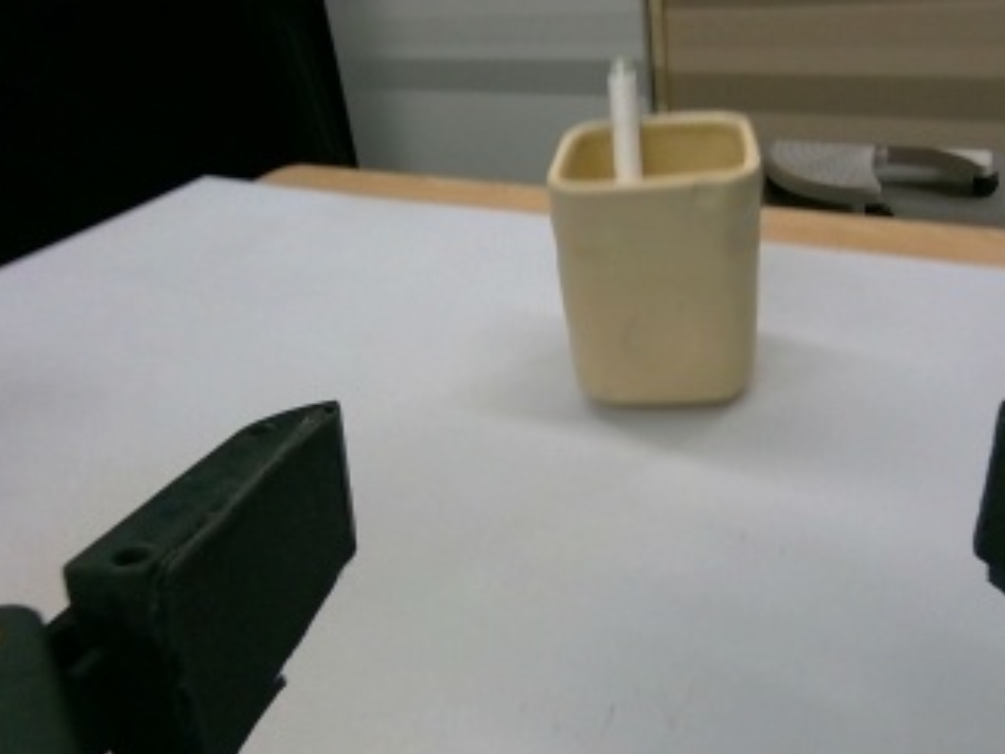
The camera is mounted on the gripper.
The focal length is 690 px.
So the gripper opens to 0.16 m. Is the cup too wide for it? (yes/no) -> no
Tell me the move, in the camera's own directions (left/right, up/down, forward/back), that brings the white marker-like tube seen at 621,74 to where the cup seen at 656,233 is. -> right 0.012 m / down 0.076 m / back 0.036 m
